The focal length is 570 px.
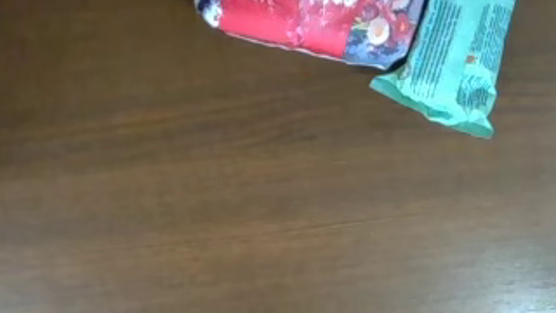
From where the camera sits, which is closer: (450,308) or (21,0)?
(21,0)

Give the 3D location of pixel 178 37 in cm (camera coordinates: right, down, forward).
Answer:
(-6.4, -7.7, 37.4)

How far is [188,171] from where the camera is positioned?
386 millimetres

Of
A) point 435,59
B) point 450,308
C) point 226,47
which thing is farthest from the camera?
point 450,308

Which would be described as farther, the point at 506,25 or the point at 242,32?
the point at 506,25

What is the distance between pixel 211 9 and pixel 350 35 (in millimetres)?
80

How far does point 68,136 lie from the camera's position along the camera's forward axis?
379 millimetres

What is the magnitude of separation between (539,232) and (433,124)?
11.8cm

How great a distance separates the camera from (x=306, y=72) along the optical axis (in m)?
0.381

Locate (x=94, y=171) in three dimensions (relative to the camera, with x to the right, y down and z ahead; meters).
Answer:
(-0.120, 0.010, 0.382)

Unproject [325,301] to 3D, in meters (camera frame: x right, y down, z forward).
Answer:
(0.035, 0.105, 0.404)

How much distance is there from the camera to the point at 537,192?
40.2 cm

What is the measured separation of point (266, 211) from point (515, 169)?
0.182 m

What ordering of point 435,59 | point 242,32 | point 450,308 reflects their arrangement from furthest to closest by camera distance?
1. point 450,308
2. point 435,59
3. point 242,32

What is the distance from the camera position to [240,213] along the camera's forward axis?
0.392 m

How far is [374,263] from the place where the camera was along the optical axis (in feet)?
1.319

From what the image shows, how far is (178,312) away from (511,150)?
10.39 inches

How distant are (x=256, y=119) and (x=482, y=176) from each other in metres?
0.167

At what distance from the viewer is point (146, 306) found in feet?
1.301

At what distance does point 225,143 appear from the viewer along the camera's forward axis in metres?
0.385

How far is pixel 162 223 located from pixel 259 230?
6.6cm

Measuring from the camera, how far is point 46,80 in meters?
0.373
